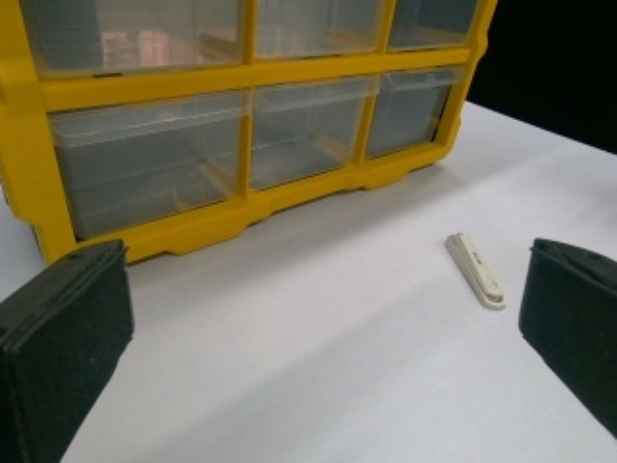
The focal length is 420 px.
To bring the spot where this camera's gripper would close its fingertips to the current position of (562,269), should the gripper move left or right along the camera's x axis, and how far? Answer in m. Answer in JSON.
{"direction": "right", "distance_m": 0.046}

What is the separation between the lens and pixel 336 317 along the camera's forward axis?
0.261 metres

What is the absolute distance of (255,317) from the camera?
0.251m

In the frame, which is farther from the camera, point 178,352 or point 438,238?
point 438,238

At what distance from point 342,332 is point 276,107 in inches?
5.93

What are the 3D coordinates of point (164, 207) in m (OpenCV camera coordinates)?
(-0.096, -0.016, 0.275)

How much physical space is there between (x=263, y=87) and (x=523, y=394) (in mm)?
235

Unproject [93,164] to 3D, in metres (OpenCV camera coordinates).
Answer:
(-0.121, -0.037, 0.228)

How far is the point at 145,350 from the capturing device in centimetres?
22.1

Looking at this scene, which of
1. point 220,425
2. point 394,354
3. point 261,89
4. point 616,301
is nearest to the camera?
point 616,301

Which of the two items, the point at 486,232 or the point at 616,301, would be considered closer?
the point at 616,301

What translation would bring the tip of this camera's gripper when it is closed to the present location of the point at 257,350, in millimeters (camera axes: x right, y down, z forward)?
(-31, 59, 118)

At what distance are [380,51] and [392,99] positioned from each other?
0.055 metres

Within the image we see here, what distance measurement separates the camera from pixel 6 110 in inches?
6.90

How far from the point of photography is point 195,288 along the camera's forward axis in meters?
0.264

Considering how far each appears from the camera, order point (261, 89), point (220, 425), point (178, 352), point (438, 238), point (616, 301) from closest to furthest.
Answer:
point (616, 301)
point (220, 425)
point (178, 352)
point (261, 89)
point (438, 238)

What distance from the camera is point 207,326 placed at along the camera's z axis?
0.240 meters

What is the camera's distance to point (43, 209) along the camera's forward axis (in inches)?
8.14

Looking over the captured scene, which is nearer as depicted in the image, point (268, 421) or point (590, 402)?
point (590, 402)

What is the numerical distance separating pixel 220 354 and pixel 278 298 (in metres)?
0.056

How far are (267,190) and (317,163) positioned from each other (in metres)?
0.054

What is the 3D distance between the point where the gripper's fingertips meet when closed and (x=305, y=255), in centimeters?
19.3

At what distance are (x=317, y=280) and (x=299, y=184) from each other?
0.093 m

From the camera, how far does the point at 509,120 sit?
0.629 m

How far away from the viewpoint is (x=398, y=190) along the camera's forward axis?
40.8 centimetres

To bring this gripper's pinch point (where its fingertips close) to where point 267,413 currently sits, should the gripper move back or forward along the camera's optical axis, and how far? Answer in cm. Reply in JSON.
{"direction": "forward", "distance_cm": 8.8}

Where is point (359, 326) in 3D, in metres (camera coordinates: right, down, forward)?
(0.031, 0.058, 0.257)
